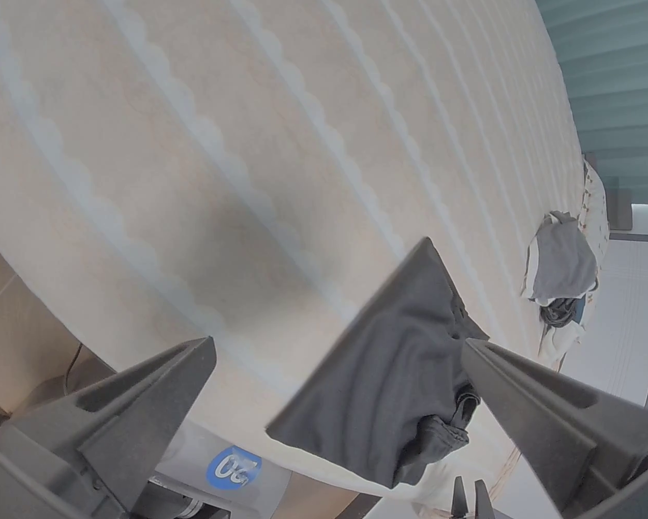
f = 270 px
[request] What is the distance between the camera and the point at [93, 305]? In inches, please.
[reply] 5.1
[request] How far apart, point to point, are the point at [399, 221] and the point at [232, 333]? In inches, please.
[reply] 6.7
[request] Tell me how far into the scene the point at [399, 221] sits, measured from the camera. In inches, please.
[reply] 9.6
